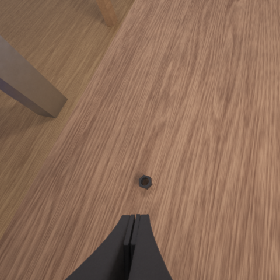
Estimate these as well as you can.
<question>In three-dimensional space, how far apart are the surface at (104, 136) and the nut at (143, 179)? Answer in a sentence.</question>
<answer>The straight-line distance between the surface at (104, 136) and the nut at (143, 179) is 12 cm.</answer>
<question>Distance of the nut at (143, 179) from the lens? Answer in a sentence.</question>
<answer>The nut at (143, 179) sits 26 cm from the camera.</answer>
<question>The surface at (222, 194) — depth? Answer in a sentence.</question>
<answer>The surface at (222, 194) lies at roughly 22 cm from the camera.</answer>
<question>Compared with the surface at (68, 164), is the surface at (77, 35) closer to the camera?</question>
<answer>nope</answer>
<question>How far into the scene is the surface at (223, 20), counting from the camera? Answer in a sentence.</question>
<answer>Looking through the camera, the surface at (223, 20) is about 38 cm away.</answer>
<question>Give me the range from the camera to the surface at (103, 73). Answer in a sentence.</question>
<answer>The surface at (103, 73) sits 42 cm from the camera.</answer>
